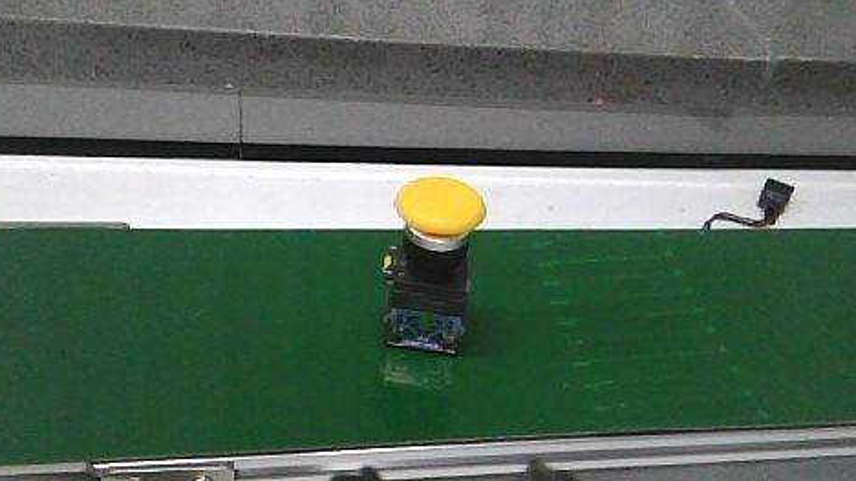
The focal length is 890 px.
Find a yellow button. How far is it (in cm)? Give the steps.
Pixel: (438, 207)
Edge pixels: (395, 200), (484, 211)
Apparent size = √((484 - 395)² + (211 - 200)²) = 90 px
Actual size ≈ 3.8 cm
Depth = focal length × actual size / apparent size = 890 × 3.8 / 90 = 37.6 cm
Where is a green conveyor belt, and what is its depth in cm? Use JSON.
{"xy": [85, 344], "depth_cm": 39.1}
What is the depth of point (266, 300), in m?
0.425
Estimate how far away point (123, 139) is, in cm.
62.4
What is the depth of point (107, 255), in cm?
43.5
